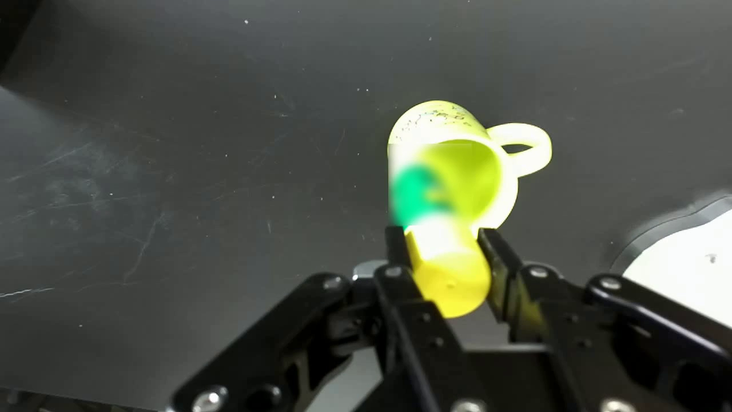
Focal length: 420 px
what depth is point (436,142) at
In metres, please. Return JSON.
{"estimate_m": 0.275}
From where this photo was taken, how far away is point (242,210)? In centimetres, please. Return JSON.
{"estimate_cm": 40.9}
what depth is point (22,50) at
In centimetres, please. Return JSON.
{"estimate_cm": 33.8}
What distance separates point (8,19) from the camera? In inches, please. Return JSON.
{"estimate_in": 12.5}
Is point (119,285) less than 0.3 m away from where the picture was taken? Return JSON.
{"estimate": false}
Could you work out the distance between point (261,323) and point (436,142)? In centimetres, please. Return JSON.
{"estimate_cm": 20.0}
